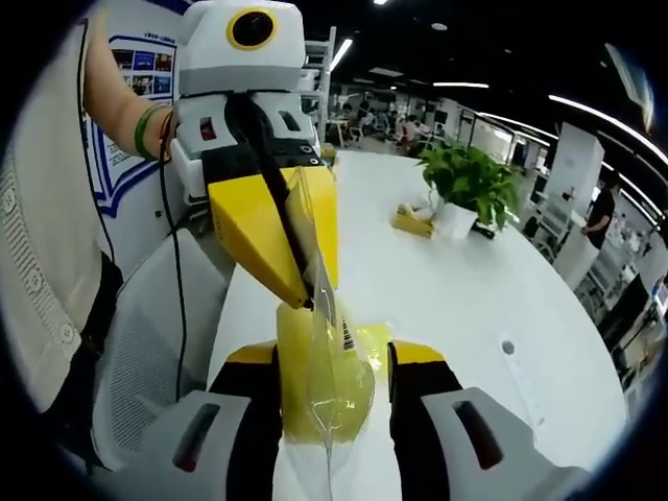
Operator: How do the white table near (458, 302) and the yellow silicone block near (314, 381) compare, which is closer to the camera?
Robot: the yellow silicone block
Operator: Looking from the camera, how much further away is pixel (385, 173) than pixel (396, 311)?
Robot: 31.2 inches
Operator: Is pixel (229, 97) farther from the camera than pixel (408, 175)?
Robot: nope
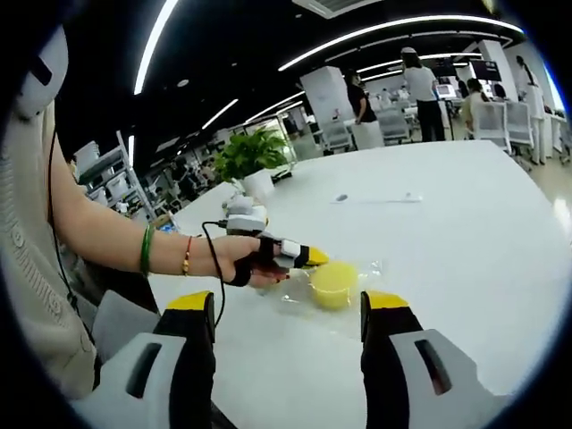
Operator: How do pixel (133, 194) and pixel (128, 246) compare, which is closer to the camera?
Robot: pixel (128, 246)
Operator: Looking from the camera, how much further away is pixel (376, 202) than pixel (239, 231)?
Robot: 7.1 inches
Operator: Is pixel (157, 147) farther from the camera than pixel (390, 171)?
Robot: yep
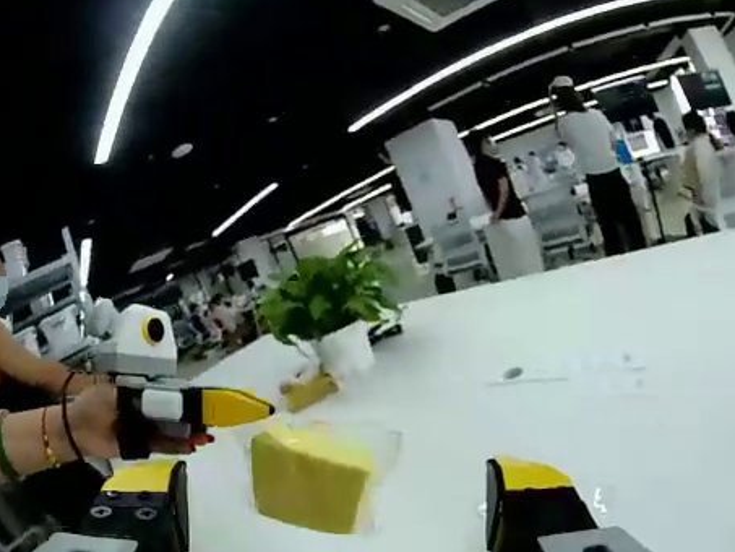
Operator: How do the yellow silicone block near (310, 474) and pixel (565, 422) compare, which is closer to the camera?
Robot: the yellow silicone block near (310, 474)
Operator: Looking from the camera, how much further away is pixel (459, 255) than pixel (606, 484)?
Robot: 136.7 inches
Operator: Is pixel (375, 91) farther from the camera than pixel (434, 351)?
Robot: yep
